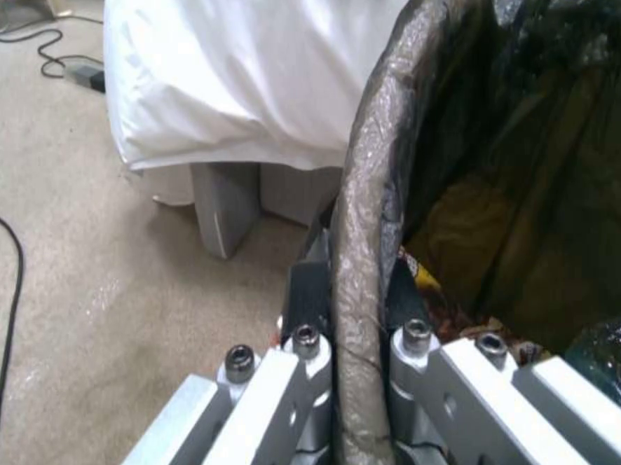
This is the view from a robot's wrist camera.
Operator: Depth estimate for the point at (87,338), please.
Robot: 0.530 meters
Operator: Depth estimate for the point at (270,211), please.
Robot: 0.723 meters
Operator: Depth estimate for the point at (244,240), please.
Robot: 0.685 meters
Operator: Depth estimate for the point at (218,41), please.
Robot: 0.434 meters
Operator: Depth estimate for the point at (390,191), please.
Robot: 0.114 meters
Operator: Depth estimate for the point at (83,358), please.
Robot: 0.510 meters
